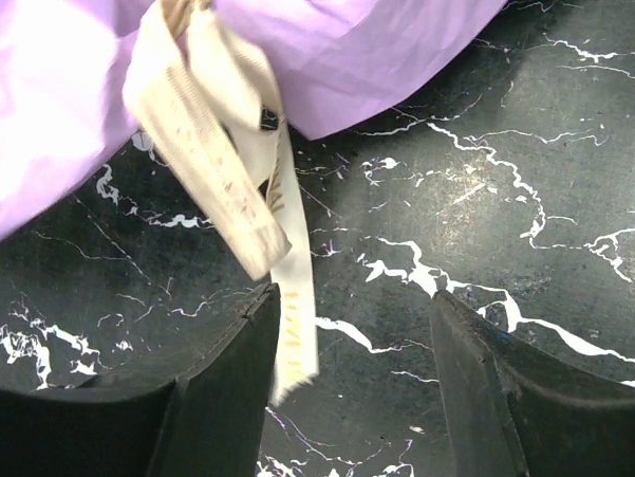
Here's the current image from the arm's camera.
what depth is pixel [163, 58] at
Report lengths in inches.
6.1 inches
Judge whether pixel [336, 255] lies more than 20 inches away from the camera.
no
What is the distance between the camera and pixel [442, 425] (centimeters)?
22.6 centimeters
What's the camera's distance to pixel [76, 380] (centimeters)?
32.6 centimeters
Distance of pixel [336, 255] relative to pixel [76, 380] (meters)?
0.209 meters
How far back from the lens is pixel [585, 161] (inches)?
8.0 inches
